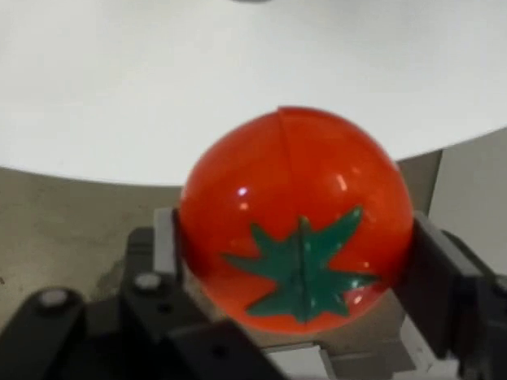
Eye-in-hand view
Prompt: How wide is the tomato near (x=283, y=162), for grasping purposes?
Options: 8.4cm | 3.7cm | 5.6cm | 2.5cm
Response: 5.6cm

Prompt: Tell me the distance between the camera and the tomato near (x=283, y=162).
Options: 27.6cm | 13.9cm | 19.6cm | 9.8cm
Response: 13.9cm

